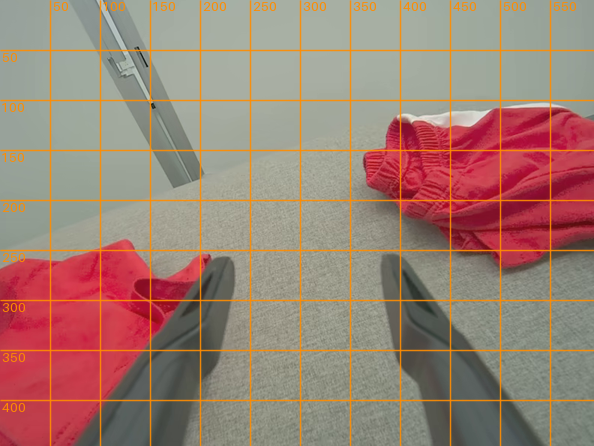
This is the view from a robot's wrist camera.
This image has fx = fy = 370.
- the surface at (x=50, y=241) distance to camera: 0.406 m.
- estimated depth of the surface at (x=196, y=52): 0.665 m.
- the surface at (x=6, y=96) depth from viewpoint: 0.632 m.
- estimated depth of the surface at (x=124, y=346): 0.197 m.
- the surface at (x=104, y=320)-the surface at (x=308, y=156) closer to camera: The surface at (x=104, y=320).
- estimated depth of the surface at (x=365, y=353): 0.189 m.
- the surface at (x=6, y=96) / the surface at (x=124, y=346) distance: 0.668 m.
